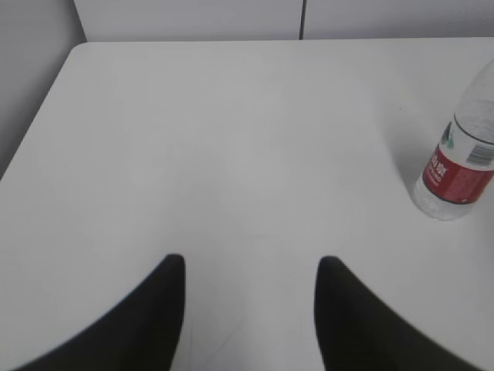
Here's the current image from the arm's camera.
Query: Along the approach direction, how far must the gripper still advance to reach the bottle located at (459, 166)?
Result: 24.3 cm
Query: Which way is the bottle located at (459, 166) from the fingertips, left or right, and how far?
Result: right: 19.9 cm
